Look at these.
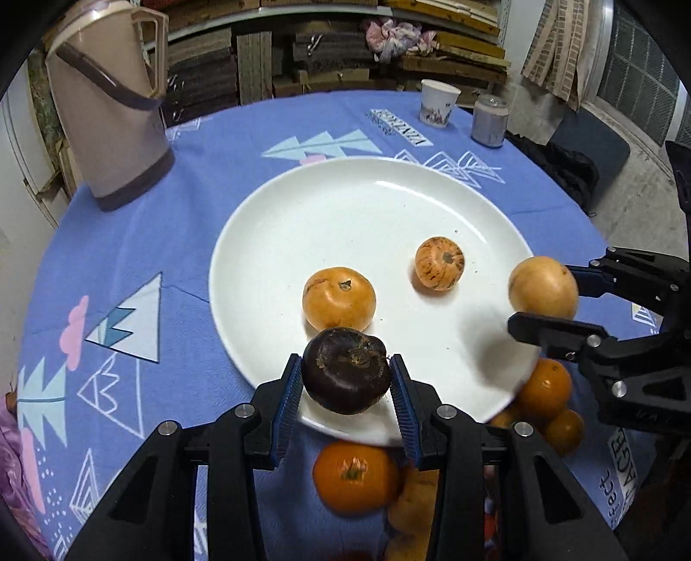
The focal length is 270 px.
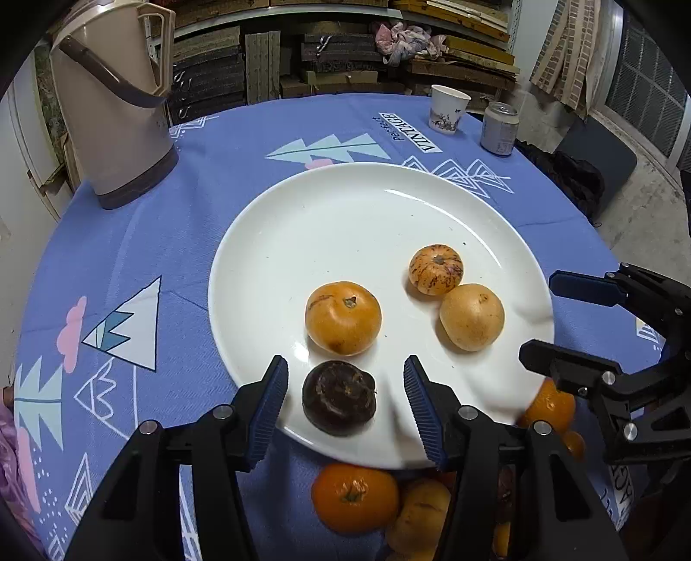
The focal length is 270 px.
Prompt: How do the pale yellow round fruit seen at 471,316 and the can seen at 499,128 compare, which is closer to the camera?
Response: the pale yellow round fruit

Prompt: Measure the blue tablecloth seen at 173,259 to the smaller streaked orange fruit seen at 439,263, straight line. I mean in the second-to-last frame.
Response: roughly 0.235 meters

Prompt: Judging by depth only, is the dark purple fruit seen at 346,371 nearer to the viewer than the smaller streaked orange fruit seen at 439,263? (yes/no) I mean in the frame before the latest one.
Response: yes

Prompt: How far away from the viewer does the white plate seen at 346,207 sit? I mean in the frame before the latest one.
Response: roughly 0.243 meters

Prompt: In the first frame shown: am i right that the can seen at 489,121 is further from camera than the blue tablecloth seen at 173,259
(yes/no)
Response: yes

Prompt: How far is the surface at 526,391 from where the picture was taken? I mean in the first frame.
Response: roughly 0.134 meters

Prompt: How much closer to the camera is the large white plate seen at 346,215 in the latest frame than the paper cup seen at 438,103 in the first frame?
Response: 0.123 meters

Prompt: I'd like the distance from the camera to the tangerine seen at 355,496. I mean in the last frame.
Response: roughly 0.097 meters

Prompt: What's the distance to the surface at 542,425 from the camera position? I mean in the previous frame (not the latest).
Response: roughly 0.128 meters

